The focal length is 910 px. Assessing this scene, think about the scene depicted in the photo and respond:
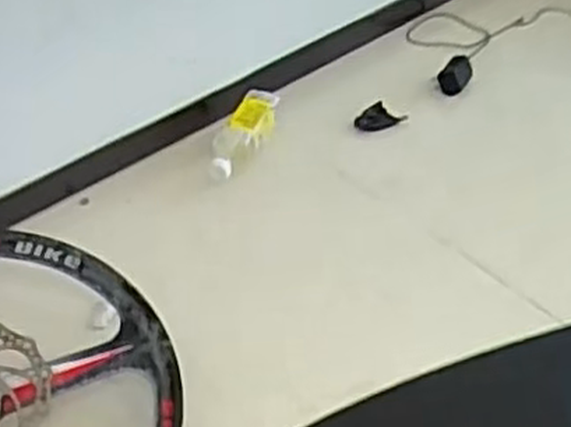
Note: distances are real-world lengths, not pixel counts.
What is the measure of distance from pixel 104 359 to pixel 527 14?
0.992 meters

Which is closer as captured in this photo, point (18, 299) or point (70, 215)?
point (18, 299)

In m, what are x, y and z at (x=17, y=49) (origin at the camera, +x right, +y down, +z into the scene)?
(-0.321, -0.196, 1.089)

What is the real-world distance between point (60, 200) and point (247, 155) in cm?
27.1

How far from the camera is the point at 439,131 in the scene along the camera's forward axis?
141.1 cm

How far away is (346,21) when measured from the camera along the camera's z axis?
4.967 feet

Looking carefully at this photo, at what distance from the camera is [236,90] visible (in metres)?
1.406

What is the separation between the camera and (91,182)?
1.304m

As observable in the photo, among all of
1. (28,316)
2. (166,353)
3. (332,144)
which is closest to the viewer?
(166,353)

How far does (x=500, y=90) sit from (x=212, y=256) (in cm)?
52.6

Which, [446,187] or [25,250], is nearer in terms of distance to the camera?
[25,250]

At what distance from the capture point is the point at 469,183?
136.9cm

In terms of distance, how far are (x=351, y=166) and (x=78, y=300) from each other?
18.04 inches

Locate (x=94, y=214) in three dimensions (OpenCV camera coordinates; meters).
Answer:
(-0.265, 0.001, 1.253)

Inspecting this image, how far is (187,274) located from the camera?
131.4 centimetres

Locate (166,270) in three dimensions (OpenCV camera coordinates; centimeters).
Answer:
(-17.1, 8.2, 130.6)

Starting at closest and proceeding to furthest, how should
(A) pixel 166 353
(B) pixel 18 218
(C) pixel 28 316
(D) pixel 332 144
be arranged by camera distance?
(A) pixel 166 353, (C) pixel 28 316, (B) pixel 18 218, (D) pixel 332 144

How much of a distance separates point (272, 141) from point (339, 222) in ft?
0.496

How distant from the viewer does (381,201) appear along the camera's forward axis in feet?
4.393

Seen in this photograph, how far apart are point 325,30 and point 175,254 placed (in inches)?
17.59

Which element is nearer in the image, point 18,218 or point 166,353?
point 166,353

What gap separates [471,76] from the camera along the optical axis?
147.6 cm

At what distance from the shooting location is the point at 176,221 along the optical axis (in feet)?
4.214
